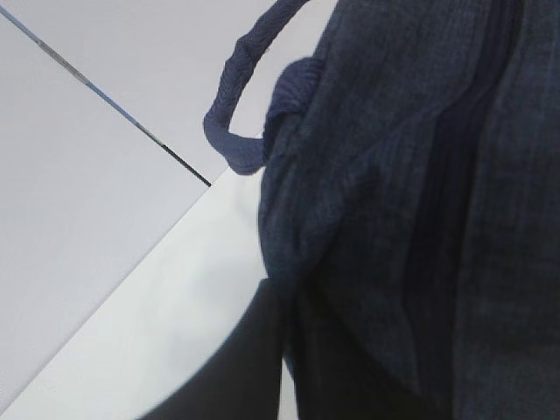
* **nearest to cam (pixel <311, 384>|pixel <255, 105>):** pixel <311, 384>
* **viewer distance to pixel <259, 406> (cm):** 6.5
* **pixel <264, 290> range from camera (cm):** 11.0
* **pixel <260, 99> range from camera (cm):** 49.6
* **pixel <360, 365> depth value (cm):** 7.7
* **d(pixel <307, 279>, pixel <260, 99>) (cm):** 40.7
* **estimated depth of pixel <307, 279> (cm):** 11.3
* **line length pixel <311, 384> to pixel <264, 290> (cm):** 3.9
